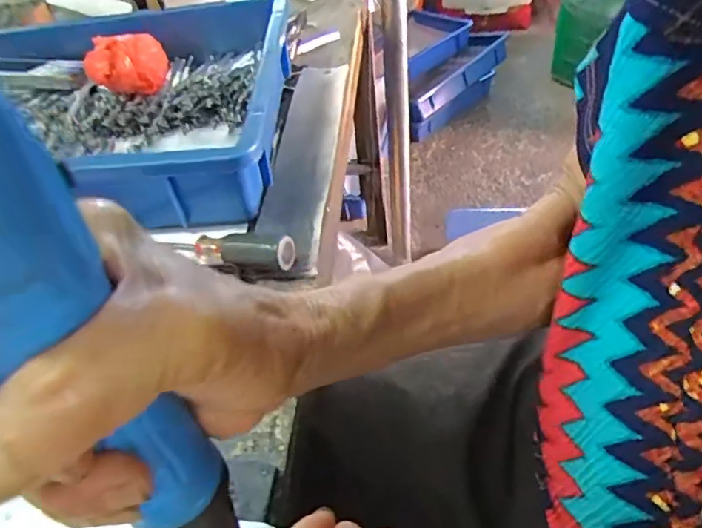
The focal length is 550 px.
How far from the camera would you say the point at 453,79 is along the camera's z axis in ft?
5.61

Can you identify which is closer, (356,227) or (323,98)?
(323,98)

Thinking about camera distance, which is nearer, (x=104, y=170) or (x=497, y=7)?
(x=104, y=170)

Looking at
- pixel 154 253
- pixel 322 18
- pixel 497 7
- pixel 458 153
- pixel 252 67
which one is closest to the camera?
pixel 154 253

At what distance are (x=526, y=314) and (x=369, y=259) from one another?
88.8 centimetres

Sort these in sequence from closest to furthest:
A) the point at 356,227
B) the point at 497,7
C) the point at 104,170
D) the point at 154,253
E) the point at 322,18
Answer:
1. the point at 154,253
2. the point at 104,170
3. the point at 322,18
4. the point at 356,227
5. the point at 497,7

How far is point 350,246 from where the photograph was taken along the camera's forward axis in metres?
1.14

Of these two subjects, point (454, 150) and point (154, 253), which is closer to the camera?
point (154, 253)

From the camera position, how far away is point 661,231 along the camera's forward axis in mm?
203

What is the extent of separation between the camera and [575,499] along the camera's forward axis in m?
0.24

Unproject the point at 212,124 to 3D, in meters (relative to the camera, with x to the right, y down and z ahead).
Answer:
(-0.138, -0.139, 0.548)

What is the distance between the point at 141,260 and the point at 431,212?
1.38 meters

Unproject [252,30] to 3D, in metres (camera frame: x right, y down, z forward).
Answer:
(-0.109, -0.257, 0.602)

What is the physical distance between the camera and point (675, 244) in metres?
0.20

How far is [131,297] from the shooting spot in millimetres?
131

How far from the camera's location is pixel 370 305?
0.20 m

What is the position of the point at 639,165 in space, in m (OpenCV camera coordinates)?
(0.101, -0.035, 0.192)

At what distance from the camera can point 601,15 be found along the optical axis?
5.828ft

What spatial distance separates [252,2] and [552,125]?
144.2 cm

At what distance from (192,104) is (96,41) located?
4.19 inches

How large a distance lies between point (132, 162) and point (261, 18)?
29.1 cm

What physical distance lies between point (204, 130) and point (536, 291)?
15.83 inches

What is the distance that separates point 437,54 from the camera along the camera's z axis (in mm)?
1892
